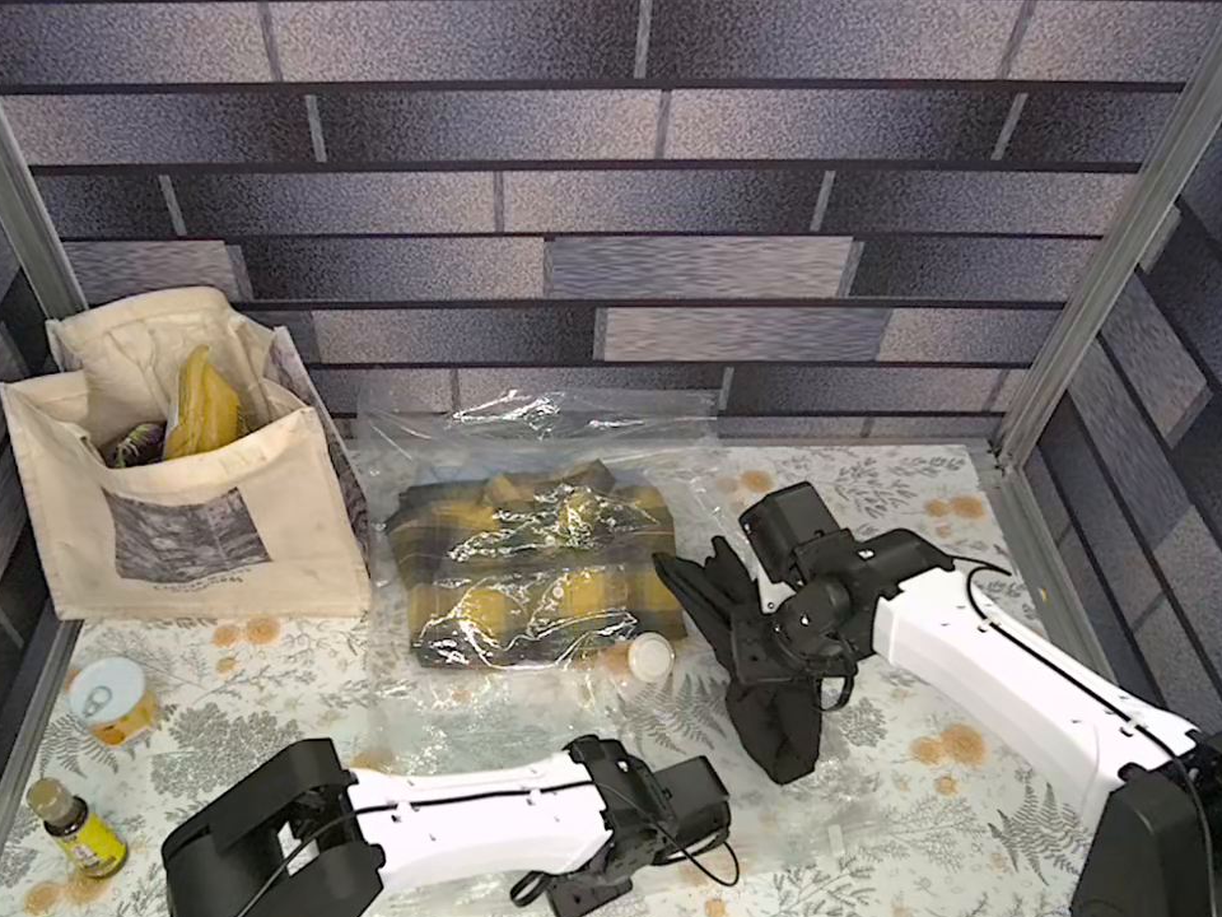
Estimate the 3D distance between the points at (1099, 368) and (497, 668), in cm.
79.6
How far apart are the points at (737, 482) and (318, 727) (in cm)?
60.5
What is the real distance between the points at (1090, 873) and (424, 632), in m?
0.665
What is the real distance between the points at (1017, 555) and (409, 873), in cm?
92.8
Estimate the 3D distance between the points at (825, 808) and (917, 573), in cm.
38.7
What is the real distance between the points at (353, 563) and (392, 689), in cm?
14.5
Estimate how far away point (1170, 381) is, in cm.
96.9
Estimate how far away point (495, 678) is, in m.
1.000
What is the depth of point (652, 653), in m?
1.010
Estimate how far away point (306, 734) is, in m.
0.976
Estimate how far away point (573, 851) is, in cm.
58.0
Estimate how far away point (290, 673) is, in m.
1.020
